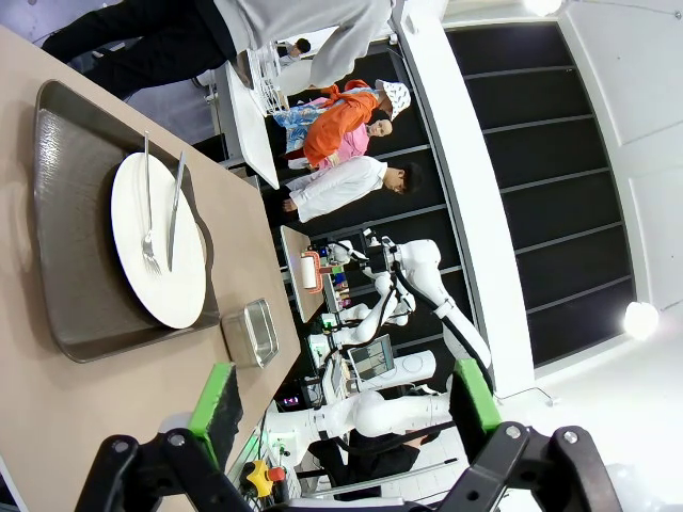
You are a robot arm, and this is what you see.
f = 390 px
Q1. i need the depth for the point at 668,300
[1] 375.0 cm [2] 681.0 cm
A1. 1

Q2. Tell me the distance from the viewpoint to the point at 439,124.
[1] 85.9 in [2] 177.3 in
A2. 2

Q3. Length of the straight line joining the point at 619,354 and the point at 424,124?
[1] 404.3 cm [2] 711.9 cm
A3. 1

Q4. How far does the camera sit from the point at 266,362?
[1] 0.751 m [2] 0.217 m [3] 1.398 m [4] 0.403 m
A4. 1

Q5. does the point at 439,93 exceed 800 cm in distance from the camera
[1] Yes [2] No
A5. 2

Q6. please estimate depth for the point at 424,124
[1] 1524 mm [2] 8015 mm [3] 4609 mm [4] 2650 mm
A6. 3

